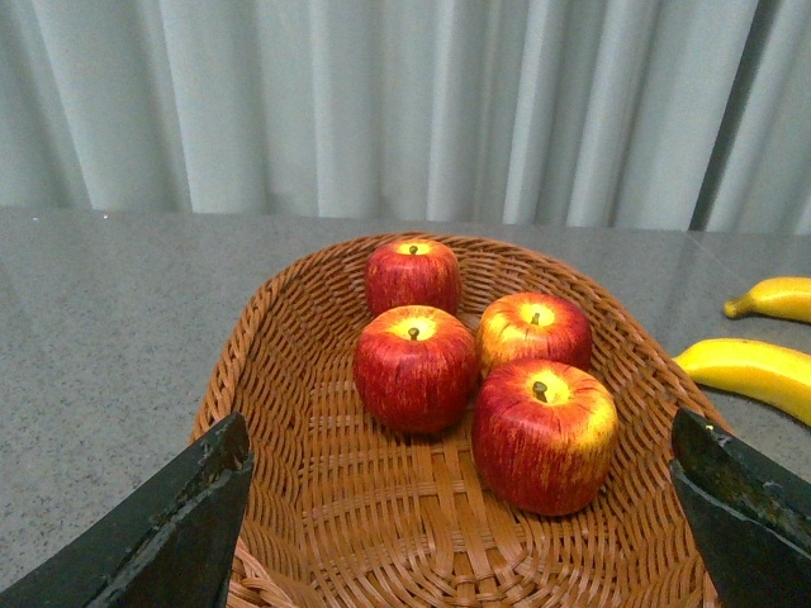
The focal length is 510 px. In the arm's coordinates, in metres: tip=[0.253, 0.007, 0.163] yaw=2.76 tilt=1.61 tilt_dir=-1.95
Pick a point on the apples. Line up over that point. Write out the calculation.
Apples: at (546, 432)
Where the gripper would land: below the picture
Error right in the picture ≈ 0.054 m
Error up in the picture ≈ 0.088 m
Picture right, in the arm's axes = (cos(yaw), sin(yaw)) = (cos(2.76), sin(2.76)) = (-0.928, 0.372)
Picture up, in the arm's axes = (-sin(yaw), cos(yaw)) = (-0.372, -0.928)
Move = error right × picture right + error up × picture up = 0.054 × (-0.928, 0.372) + 0.088 × (-0.372, -0.928) = (-0.083, -0.062) m
Goal = tip + move = (0.253, 0.007) + (-0.083, -0.062) = (0.170, -0.055) m
Length of the move = √((-0.083)² + (-0.062)²) = 0.104 m
Lined up before the move (within 0.02 m)? 0.104 ≥ 0.02, so no
